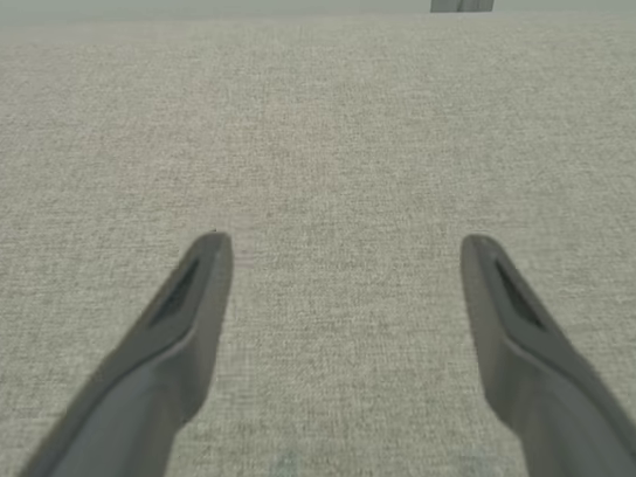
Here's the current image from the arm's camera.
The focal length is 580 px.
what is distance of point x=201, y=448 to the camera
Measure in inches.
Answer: Roughly 6.0in.
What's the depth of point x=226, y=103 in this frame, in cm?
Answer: Somewhere near 27.3cm.
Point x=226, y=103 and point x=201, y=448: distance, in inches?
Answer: Roughly 6.7in.
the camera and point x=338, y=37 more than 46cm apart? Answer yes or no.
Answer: No.
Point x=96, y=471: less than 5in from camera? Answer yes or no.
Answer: Yes.
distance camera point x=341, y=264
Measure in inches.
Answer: Point x=341, y=264 sits about 7.7in away.
